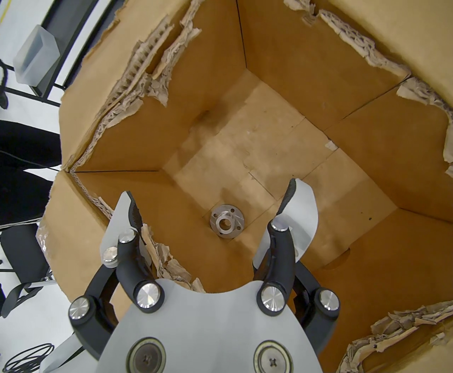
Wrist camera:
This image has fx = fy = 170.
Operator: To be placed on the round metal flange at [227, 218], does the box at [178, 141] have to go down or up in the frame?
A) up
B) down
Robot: B)
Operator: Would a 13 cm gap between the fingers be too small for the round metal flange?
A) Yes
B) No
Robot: B)
